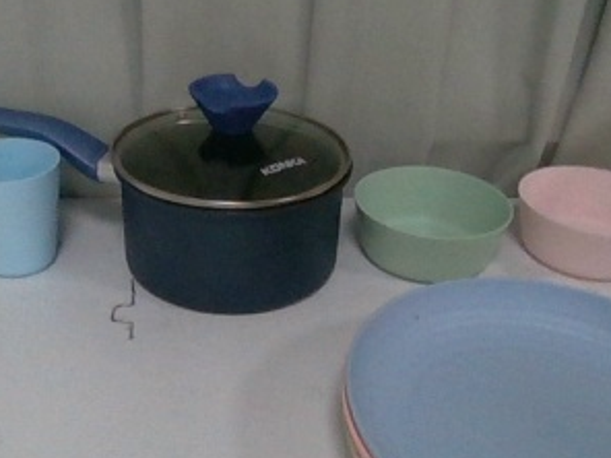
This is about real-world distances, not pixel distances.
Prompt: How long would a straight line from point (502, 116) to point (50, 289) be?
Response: 394 millimetres

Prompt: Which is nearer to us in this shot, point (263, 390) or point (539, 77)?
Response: point (263, 390)

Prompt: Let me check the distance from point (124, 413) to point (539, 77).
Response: 425 millimetres

